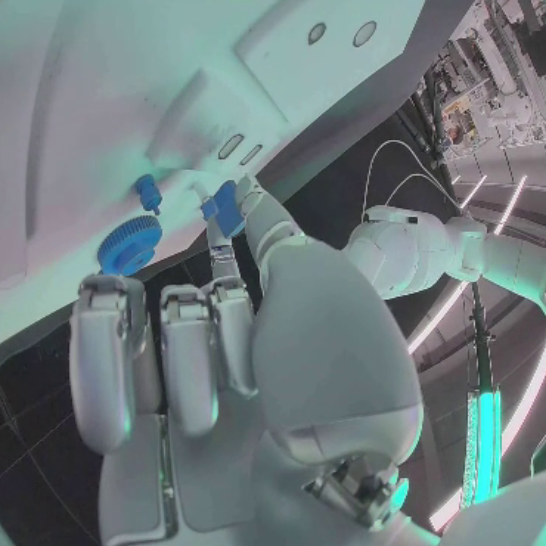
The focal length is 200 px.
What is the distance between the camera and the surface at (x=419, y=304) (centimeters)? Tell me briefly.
I'd say 111.2 cm.
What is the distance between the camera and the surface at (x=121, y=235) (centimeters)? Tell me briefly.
I'd say 12.5 cm.
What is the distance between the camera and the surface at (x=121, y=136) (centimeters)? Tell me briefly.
I'd say 6.8 cm.
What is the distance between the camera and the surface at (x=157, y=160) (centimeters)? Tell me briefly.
I'd say 9.4 cm.
